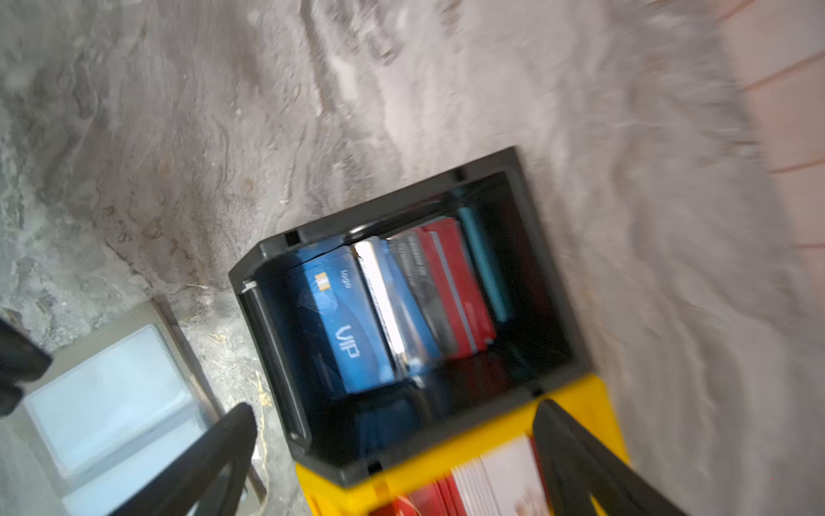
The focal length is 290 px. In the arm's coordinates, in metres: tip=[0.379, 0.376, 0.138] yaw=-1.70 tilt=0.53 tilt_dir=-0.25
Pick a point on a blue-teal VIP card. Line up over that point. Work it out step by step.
Blue-teal VIP card: at (344, 321)
Spot straight below the gripper: (380, 340)
Offset right in the image ≈ -0.026 m
Offset up in the image ≈ 0.011 m
Image right, in the arm's axes = (cos(yaw), sin(yaw)) = (cos(-1.70), sin(-1.70)) = (-0.129, -0.992)
Image up, in the arm's axes = (-sin(yaw), cos(yaw)) = (0.992, -0.129)
Move = offset right * image right + offset up * image up = -0.026 * (-0.129, -0.992) + 0.011 * (0.992, -0.129) = (0.014, 0.024) m
New position = tip + move = (0.379, 0.376) + (0.014, 0.024) = (0.393, 0.400) m
Length of the move = sqrt(0.014^2 + 0.024^2) = 0.028 m
Lined up before the move (within 0.02 m)? 0.028 >= 0.02, so no
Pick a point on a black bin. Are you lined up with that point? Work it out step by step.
Black bin: at (268, 339)
Spot straight below the gripper: (380, 340)
Offset right in the image ≈ -0.070 m
Offset up in the image ≈ 0.006 m
Image right, in the arm's axes = (cos(yaw), sin(yaw)) = (cos(-1.70), sin(-1.70)) = (-0.129, -0.992)
Image up, in the arm's axes = (-sin(yaw), cos(yaw)) = (0.992, -0.129)
Move = offset right * image right + offset up * image up = -0.070 * (-0.129, -0.992) + 0.006 * (0.992, -0.129) = (0.015, 0.069) m
New position = tip + move = (0.379, 0.376) + (0.015, 0.069) = (0.394, 0.445) m
Length of the move = sqrt(0.015^2 + 0.069^2) = 0.071 m
Lined up (within 0.02 m)? 0.071 >= 0.02, so no
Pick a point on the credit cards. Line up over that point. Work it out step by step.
Credit cards: at (401, 304)
Spot straight below the gripper: (380, 340)
Offset right in the image ≈ 0.015 m
Offset up in the image ≈ 0.023 m
Image right, in the arm's axes = (cos(yaw), sin(yaw)) = (cos(-1.70), sin(-1.70)) = (-0.129, -0.992)
Image up, in the arm's axes = (-sin(yaw), cos(yaw)) = (0.992, -0.129)
Move = offset right * image right + offset up * image up = 0.015 * (-0.129, -0.992) + 0.023 * (0.992, -0.129) = (0.021, -0.018) m
New position = tip + move = (0.379, 0.376) + (0.021, -0.018) = (0.400, 0.358) m
Length of the move = sqrt(0.021^2 + (-0.018)^2) = 0.028 m
Lined up before the move (within 0.02 m)? 0.028 >= 0.02, so no
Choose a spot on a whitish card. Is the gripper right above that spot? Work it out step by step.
Whitish card: at (379, 291)
Spot straight below the gripper: (380, 340)
Offset right in the image ≈ -0.001 m
Offset up in the image ≈ 0.031 m
Image right, in the arm's axes = (cos(yaw), sin(yaw)) = (cos(-1.70), sin(-1.70)) = (-0.129, -0.992)
Image up, in the arm's axes = (-sin(yaw), cos(yaw)) = (0.992, -0.129)
Move = offset right * image right + offset up * image up = -0.001 * (-0.129, -0.992) + 0.031 * (0.992, -0.129) = (0.031, -0.003) m
New position = tip + move = (0.379, 0.376) + (0.031, -0.003) = (0.410, 0.373) m
Length of the move = sqrt(0.031^2 + (-0.003)^2) = 0.031 m
Lined up (within 0.02 m)? 0.031 >= 0.02, so no
